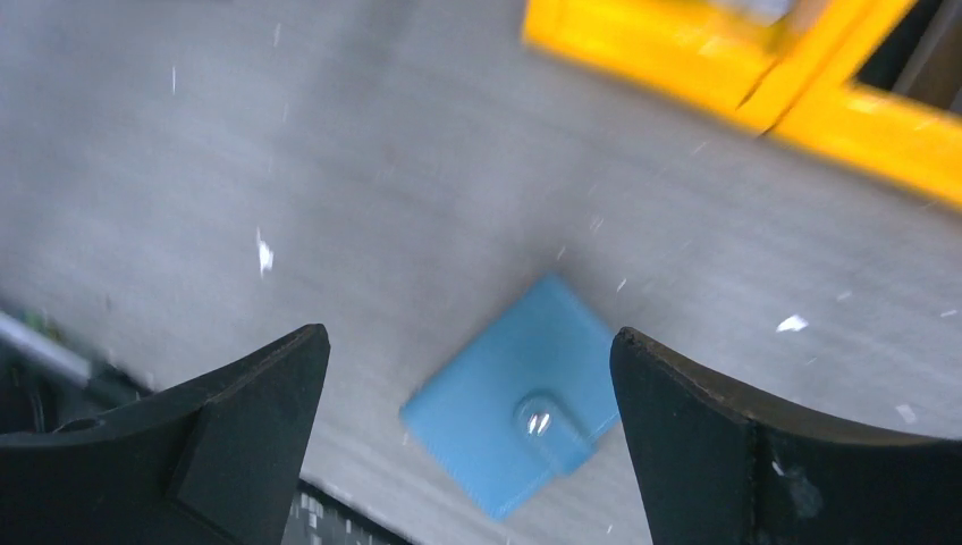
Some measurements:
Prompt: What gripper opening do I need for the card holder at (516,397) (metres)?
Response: around 0.10 metres

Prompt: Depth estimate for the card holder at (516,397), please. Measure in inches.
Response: around 9 inches

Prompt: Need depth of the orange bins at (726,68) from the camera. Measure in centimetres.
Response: around 20 centimetres

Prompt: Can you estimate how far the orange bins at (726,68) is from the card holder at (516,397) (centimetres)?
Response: around 17 centimetres

